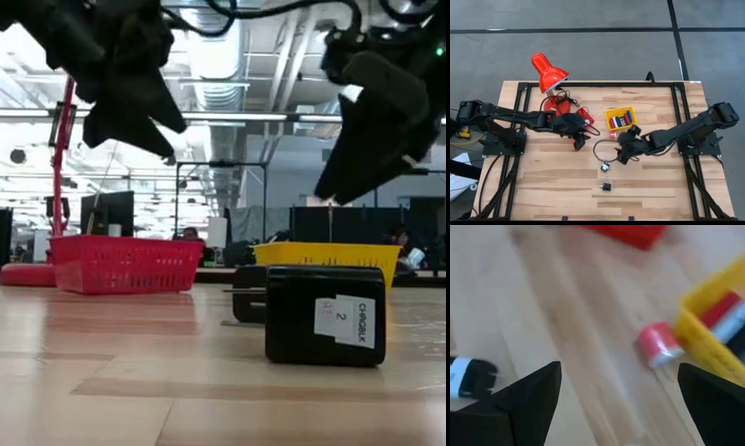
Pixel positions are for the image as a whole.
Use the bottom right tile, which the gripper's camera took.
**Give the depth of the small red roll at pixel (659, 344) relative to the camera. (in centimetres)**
approx. 18.2 centimetres

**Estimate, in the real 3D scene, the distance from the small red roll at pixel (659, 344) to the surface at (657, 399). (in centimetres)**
approx. 5.4 centimetres

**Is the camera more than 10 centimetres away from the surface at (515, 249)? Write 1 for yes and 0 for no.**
1

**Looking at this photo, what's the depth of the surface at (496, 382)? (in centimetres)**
approx. 19.1 centimetres

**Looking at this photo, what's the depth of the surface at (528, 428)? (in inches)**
approx. 2.8 inches

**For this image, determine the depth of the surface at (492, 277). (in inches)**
approx. 9.1 inches

